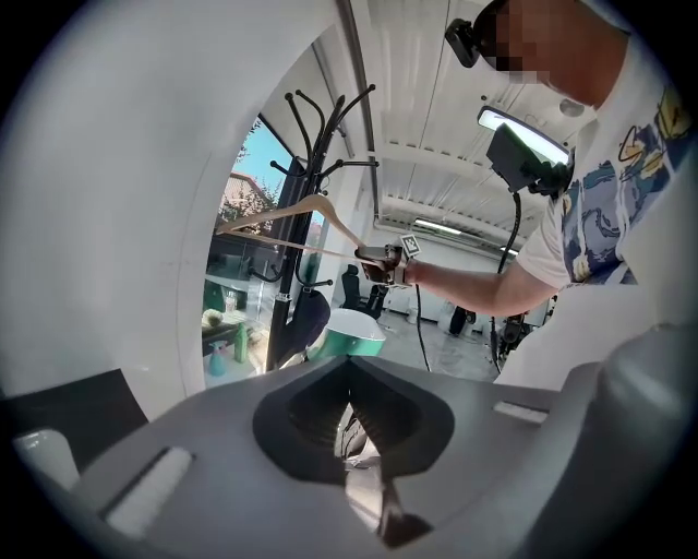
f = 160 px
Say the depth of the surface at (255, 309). 124 centimeters
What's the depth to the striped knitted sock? not visible
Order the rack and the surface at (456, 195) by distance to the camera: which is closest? the rack
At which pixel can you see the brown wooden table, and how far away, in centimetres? no brown wooden table in view
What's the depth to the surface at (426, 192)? 269 centimeters
